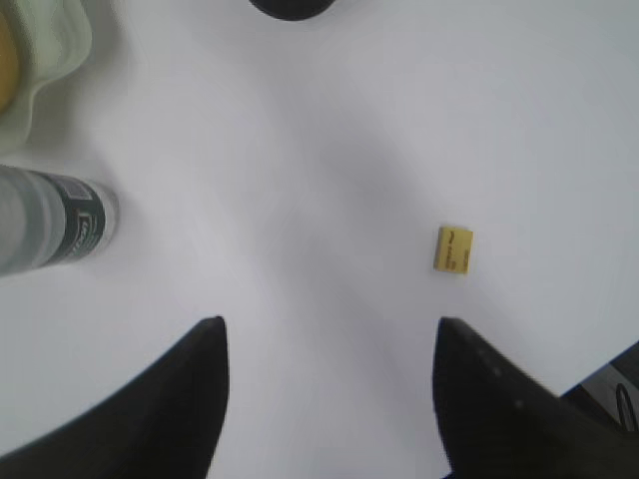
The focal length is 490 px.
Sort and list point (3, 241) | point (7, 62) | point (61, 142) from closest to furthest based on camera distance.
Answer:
1. point (3, 241)
2. point (7, 62)
3. point (61, 142)

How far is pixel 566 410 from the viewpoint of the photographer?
79mm

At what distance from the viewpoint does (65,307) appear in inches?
13.51

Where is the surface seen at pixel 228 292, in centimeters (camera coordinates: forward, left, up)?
(34.8, 6.5, -5.1)

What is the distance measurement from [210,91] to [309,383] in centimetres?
21.9

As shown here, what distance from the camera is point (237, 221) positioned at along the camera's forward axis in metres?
0.348

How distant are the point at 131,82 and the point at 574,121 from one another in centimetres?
31.7

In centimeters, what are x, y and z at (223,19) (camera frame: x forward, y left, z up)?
(34.6, 6.8, 14.1)

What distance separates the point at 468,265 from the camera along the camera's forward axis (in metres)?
0.347

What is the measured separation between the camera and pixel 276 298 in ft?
1.148

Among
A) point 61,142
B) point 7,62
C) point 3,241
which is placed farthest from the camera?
point 61,142

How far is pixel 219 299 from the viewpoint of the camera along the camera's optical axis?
1.142ft

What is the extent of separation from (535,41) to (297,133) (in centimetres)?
18.4

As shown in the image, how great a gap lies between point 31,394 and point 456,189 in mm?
331

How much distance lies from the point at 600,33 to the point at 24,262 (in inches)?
15.71

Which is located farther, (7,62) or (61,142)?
(61,142)

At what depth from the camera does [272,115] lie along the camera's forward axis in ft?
1.143

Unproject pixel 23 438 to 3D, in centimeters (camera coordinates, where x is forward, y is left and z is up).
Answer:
(34.3, 20.5, -15.1)

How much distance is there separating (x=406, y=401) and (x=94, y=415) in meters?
0.311

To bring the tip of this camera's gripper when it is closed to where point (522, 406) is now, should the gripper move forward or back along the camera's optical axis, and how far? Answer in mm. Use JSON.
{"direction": "back", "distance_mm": 40}

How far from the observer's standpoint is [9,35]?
32.3 centimetres

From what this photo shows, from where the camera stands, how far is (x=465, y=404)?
0.319ft

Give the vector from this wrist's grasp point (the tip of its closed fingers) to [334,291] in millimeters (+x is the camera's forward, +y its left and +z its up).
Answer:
(232, -8, -16)

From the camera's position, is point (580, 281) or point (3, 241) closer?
point (3, 241)

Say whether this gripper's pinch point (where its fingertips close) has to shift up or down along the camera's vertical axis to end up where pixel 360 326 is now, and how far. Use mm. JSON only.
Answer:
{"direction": "down", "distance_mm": 41}

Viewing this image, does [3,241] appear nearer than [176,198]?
Yes

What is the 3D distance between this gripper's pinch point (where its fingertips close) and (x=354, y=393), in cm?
25.1
